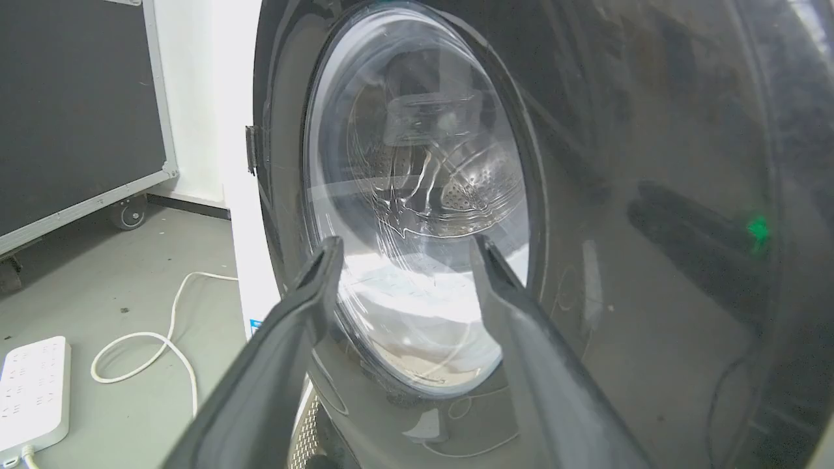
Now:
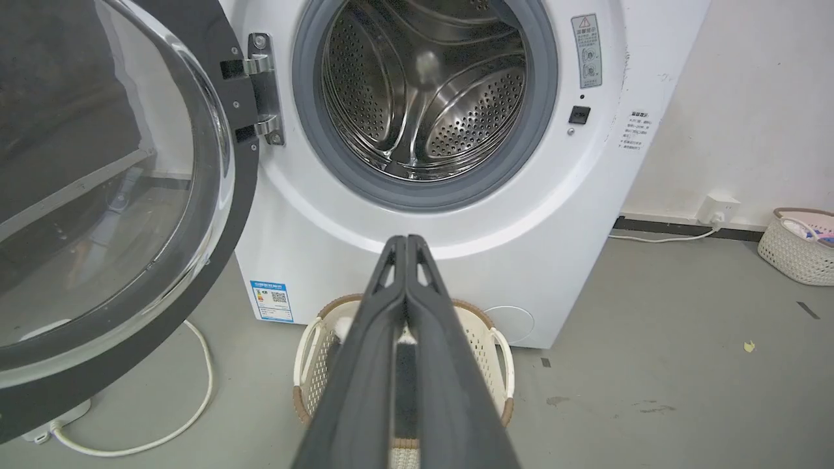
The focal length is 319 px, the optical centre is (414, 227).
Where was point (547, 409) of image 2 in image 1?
out of view
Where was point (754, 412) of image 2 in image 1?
out of view
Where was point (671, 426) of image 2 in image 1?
out of view
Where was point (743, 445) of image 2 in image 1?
out of view
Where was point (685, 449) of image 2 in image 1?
out of view
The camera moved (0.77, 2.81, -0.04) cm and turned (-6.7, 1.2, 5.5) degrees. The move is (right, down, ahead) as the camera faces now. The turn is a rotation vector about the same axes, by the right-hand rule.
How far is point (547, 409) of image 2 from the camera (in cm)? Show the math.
Same point in image 1: out of view, so can't triangulate
Estimated depth ≈ 56.6 cm
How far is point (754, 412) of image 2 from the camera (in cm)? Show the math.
Same point in image 1: out of view, so can't triangulate
Estimated depth ≈ 56.6 cm
